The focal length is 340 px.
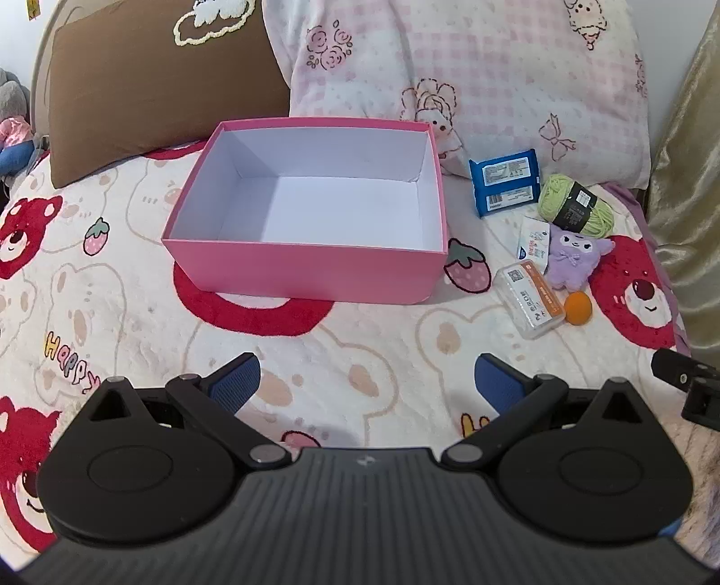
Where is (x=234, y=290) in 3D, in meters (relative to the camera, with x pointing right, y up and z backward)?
(-0.153, -0.016, -0.378)

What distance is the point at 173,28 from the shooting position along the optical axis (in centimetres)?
38.2

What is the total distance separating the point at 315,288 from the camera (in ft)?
1.188

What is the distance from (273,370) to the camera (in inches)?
13.23

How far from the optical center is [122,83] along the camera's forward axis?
1.356 feet

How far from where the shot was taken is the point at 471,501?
46mm

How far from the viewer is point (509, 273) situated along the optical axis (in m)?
0.375

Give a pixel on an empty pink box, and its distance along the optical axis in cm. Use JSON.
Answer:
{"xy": [311, 270], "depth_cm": 33.1}

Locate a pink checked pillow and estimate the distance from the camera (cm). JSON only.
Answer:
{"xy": [473, 77], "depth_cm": 40.8}

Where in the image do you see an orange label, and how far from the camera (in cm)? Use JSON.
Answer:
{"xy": [545, 291], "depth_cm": 36.3}

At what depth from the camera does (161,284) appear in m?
0.389

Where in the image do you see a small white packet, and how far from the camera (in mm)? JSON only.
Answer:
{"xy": [534, 241], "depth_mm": 415}

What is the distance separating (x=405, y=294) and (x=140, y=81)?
576mm

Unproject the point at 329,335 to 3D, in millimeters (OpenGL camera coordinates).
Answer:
(-37, -64, -363)

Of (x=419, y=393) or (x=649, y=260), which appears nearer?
(x=419, y=393)

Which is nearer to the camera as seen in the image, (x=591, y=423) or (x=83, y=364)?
(x=591, y=423)

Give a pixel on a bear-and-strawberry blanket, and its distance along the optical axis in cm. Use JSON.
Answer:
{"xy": [360, 356], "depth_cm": 35.1}

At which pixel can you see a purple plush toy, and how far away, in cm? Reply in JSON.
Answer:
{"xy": [572, 259], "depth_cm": 37.4}

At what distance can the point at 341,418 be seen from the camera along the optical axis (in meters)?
0.313

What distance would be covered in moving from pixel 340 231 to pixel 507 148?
0.929 ft

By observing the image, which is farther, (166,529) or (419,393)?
(419,393)

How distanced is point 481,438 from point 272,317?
33.5cm

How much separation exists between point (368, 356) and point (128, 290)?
33.8 cm
